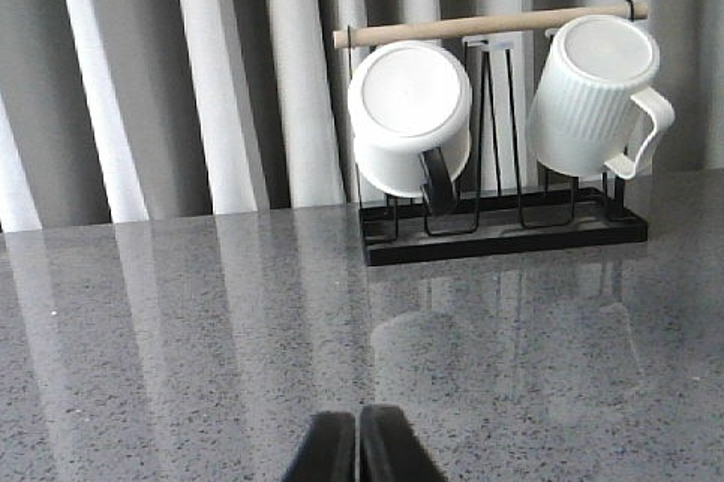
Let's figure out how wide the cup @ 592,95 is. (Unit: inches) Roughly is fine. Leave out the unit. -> 4
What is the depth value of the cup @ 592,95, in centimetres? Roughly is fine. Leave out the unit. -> 53
